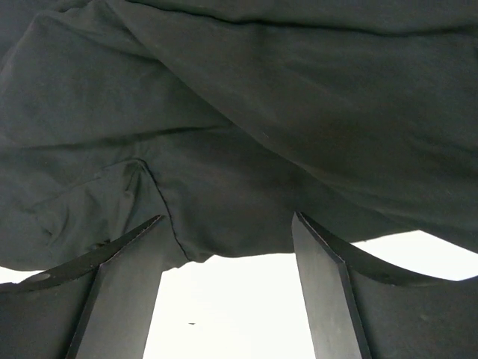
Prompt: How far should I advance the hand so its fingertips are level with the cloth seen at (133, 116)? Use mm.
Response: 83 mm

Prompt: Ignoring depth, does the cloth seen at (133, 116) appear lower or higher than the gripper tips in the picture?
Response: higher

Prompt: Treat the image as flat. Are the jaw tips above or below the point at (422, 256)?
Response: above

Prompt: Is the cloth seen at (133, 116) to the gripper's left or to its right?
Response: left

